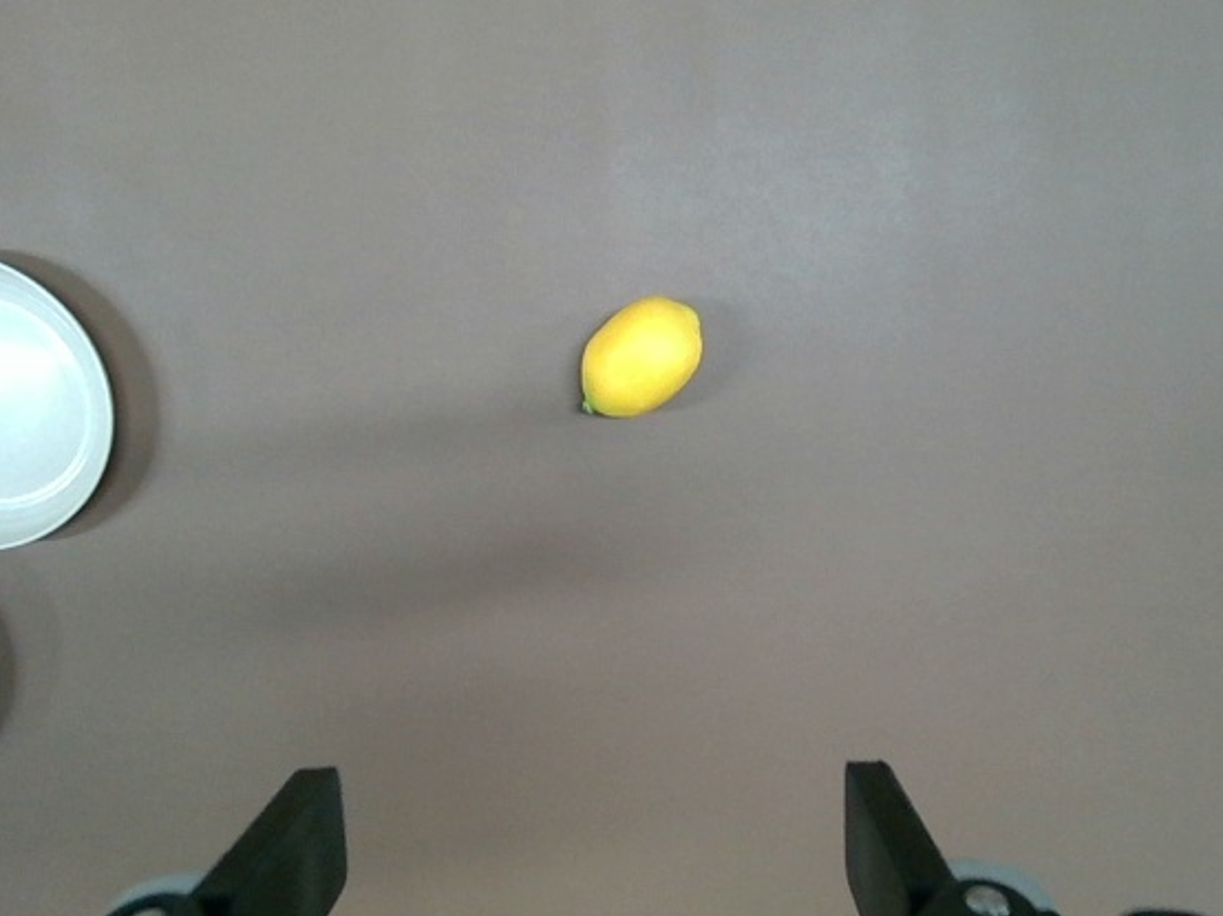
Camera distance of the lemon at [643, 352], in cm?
52.6 cm.

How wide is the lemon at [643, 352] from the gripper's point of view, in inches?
2.9 in.

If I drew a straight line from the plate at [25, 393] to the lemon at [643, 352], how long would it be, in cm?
42.7 cm.

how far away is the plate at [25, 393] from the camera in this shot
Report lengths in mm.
578 mm.

